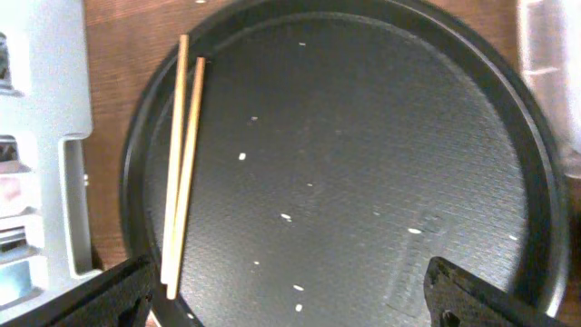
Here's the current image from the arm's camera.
What depth would a depth sensor at the camera report for the round tray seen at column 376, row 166?
A) 482 mm
B) 229 mm
Answer: B
Should you shift left or right to be lined up with the round tray?
A) left
B) right
Answer: B
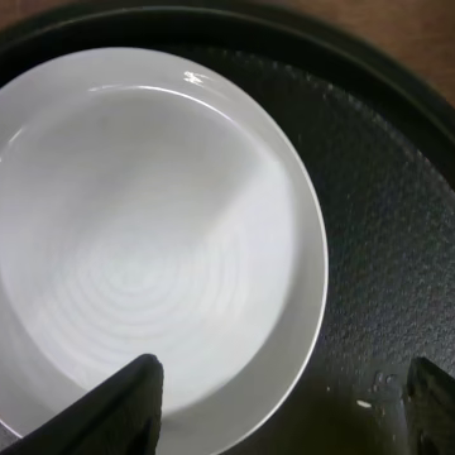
What depth would a depth sensor at the camera report for the large round black tray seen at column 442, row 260?
A) 43 mm
B) 88 mm
C) 181 mm
Answer: C
Should you shift left or right to be lined up with the large round black tray?
A) left
B) right
Answer: B
